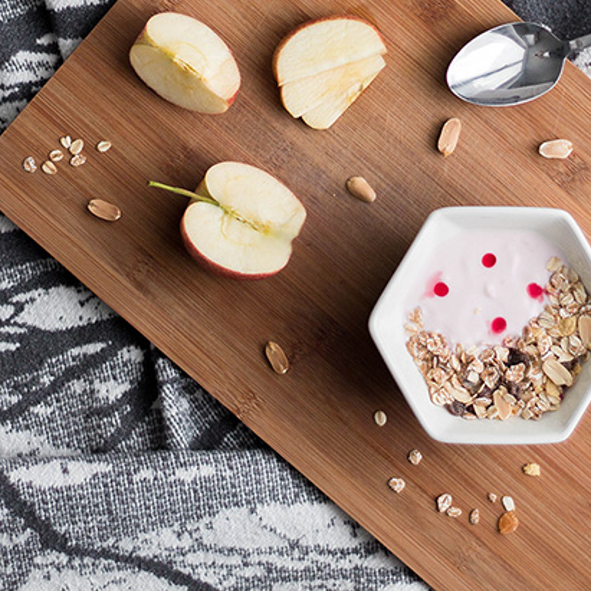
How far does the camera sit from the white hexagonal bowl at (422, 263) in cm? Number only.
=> 65.6
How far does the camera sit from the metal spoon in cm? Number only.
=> 69.0
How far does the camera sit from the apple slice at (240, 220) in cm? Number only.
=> 68.3
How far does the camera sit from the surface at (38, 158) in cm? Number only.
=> 70.4
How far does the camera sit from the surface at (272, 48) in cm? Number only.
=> 70.2
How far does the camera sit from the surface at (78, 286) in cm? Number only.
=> 71.6
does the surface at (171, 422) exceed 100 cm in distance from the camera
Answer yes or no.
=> No.
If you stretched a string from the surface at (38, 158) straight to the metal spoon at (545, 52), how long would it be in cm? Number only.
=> 25.9
